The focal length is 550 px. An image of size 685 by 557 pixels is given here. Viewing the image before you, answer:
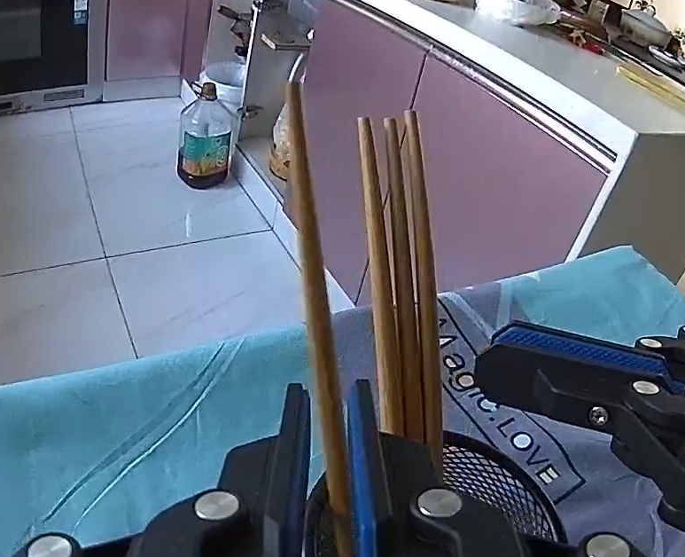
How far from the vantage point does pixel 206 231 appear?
147.3cm

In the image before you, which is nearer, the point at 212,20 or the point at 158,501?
the point at 158,501

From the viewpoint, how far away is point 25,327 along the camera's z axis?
3.532ft

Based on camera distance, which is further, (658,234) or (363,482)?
(658,234)

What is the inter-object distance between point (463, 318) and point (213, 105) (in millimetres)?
1336

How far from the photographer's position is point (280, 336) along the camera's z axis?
30.1 centimetres

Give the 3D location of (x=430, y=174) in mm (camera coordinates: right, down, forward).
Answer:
(146, -172, 886)

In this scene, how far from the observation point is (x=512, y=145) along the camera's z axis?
0.716 meters

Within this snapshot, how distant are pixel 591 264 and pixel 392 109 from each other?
0.592 metres

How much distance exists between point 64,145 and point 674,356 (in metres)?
1.892

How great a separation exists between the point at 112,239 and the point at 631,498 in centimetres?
136.1

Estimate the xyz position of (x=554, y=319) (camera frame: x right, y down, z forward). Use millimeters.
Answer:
(154, 31, 375)

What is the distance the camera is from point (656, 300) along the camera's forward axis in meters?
0.424

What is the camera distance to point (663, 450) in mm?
105

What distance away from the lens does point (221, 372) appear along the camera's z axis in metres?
0.274

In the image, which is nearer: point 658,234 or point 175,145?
point 658,234

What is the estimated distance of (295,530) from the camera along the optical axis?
0.255 feet

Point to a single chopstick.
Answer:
(323,326)

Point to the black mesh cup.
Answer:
(500, 485)
